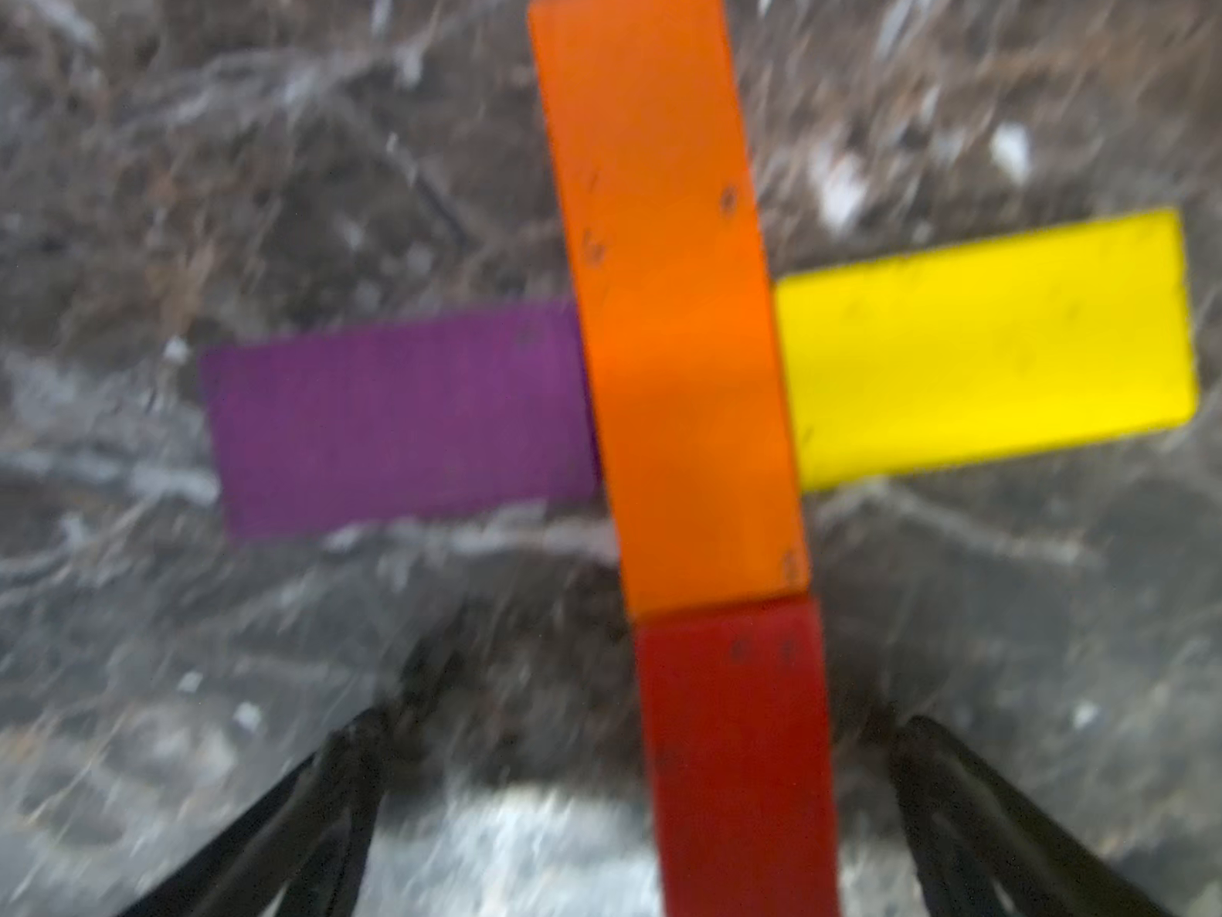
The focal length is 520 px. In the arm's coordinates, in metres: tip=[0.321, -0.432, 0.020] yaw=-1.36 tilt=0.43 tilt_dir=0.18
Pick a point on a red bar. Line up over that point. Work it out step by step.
Red bar: pixel (734, 759)
Spot straight below the gripper: (628, 736)
Offset right in the picture ~ 0.017 m
Offset up in the picture ~ 0.004 m
Picture right, in the arm's axes = (cos(yaw), sin(yaw)) = (cos(-1.36), sin(-1.36)) = (0.209, -0.978)
Picture up, in the arm's axes = (-sin(yaw), cos(yaw)) = (0.978, 0.209)
Move = offset right * picture right + offset up * picture up = 0.017 * (0.209, -0.978) + 0.004 * (0.978, 0.209) = (0.007, -0.016) m
Goal = tip + move = (0.321, -0.432) + (0.007, -0.016) = (0.328, -0.448) m
Length of the move = sqrt(0.007**2 + (-0.016)**2) = 0.017 m
Lined up before the move (within 0.02 m)? 0.017 < 0.02, so yes
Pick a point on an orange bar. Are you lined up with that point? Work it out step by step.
Orange bar: pixel (669, 320)
Spot straight below the gripper: (628, 736)
Offset right in the picture ~ 0.006 m
Offset up in the picture ~ 0.068 m
Picture right, in the arm's axes = (cos(yaw), sin(yaw)) = (cos(-1.36), sin(-1.36)) = (0.209, -0.978)
Picture up, in the arm's axes = (-sin(yaw), cos(yaw)) = (0.978, 0.209)
Move = offset right * picture right + offset up * picture up = 0.006 * (0.209, -0.978) + 0.068 * (0.978, 0.209) = (0.068, 0.008) m
Goal = tip + move = (0.321, -0.432) + (0.068, 0.008) = (0.389, -0.424) m
Length of the move = sqrt(0.068**2 + 0.008**2) = 0.068 m
Lined up (within 0.02 m)? 0.068 >= 0.02, so no
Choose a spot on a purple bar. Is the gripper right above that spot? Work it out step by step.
Purple bar: pixel (397, 414)
Spot straight below the gripper: (628, 736)
Offset right in the picture ~ -0.035 m
Offset up in the picture ~ 0.056 m
Picture right, in the arm's axes = (cos(yaw), sin(yaw)) = (cos(-1.36), sin(-1.36)) = (0.209, -0.978)
Picture up, in the arm's axes = (-sin(yaw), cos(yaw)) = (0.978, 0.209)
Move = offset right * picture right + offset up * picture up = -0.035 * (0.209, -0.978) + 0.056 * (0.978, 0.209) = (0.047, 0.046) m
Goal = tip + move = (0.321, -0.432) + (0.047, 0.046) = (0.368, -0.386) m
Length of the move = sqrt(0.047**2 + 0.046**2) = 0.066 m
Lined up (within 0.02 m)? 0.066 >= 0.02, so no
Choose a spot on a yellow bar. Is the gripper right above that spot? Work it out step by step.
Yellow bar: pixel (982, 344)
Spot straight below the gripper: (628, 736)
Offset right in the picture ~ 0.054 m
Offset up in the picture ~ 0.065 m
Picture right, in the arm's axes = (cos(yaw), sin(yaw)) = (cos(-1.36), sin(-1.36)) = (0.209, -0.978)
Picture up, in the arm's axes = (-sin(yaw), cos(yaw)) = (0.978, 0.209)
Move = offset right * picture right + offset up * picture up = 0.054 * (0.209, -0.978) + 0.065 * (0.978, 0.209) = (0.075, -0.039) m
Goal = tip + move = (0.321, -0.432) + (0.075, -0.039) = (0.396, -0.471) m
Length of the move = sqrt(0.075**2 + (-0.039)**2) = 0.085 m
Lined up (within 0.02 m)? 0.085 >= 0.02, so no
